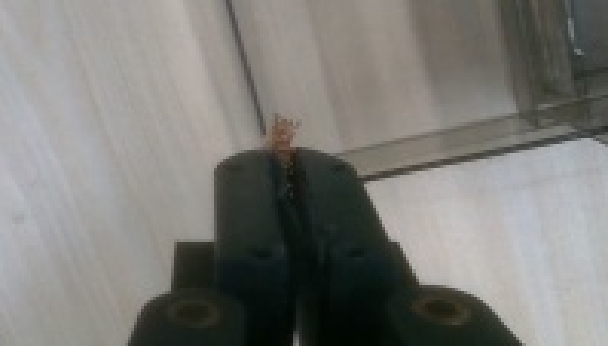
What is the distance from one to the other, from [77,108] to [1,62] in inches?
1.18

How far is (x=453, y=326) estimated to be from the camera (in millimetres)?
71

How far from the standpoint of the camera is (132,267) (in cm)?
23.6

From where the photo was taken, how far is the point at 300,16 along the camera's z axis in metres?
0.21

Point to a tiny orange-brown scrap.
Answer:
[282, 127]

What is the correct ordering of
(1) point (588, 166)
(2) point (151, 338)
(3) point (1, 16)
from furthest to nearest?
(1) point (588, 166), (3) point (1, 16), (2) point (151, 338)

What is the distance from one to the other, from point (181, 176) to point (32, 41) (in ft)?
0.22

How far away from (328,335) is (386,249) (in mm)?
13

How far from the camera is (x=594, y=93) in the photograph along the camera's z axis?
8.86 inches

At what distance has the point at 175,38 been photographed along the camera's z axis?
0.704ft

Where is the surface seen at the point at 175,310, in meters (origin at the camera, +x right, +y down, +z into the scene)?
(-0.014, 0.015, 0.072)

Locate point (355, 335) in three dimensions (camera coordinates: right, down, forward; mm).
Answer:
(6, 19, 80)

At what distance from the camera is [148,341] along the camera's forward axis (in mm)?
65

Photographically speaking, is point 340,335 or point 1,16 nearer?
point 340,335

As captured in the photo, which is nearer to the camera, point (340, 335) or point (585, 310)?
point (340, 335)

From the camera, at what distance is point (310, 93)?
0.22 metres

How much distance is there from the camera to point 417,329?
0.229 ft

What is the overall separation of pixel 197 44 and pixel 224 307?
156mm
